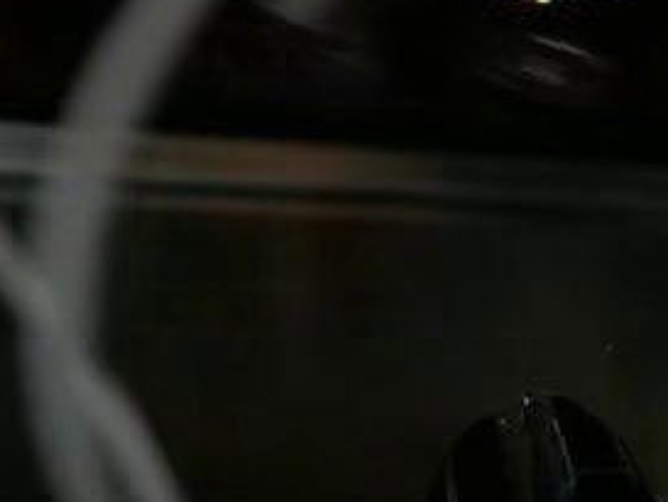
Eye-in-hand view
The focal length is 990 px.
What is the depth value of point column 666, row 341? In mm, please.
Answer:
433 mm
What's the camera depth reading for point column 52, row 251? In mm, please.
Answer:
266 mm
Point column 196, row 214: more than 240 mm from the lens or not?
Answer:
yep
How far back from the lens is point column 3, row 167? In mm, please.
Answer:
351 mm
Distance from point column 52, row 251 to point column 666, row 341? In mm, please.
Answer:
280 mm
